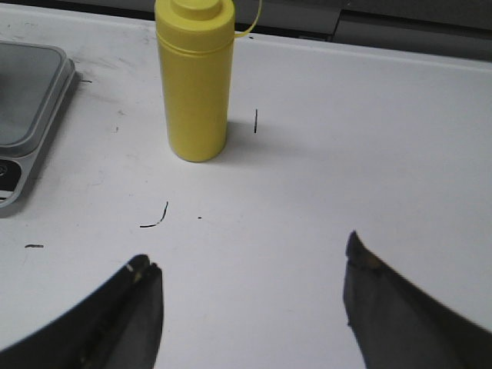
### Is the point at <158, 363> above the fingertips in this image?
No.

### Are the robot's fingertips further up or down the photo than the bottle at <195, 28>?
Down.

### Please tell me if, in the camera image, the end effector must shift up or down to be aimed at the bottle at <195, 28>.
Up.

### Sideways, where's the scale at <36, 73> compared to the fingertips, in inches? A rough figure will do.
Left by 9 inches.

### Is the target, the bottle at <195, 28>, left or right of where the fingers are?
Left.

